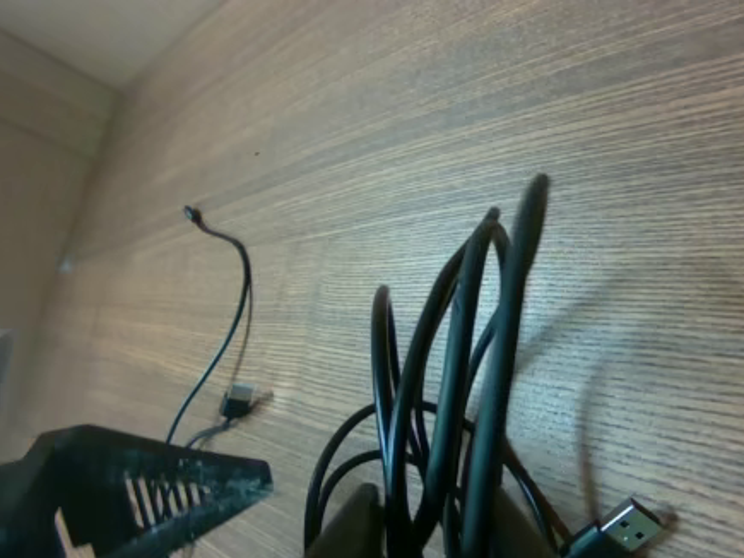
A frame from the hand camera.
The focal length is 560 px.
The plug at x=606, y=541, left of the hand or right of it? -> The answer is right.
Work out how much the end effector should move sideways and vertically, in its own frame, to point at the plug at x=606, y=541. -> Move the gripper 5.1 cm right and 5.8 cm down.
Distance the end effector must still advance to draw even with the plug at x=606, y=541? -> Around 4.7 cm forward.
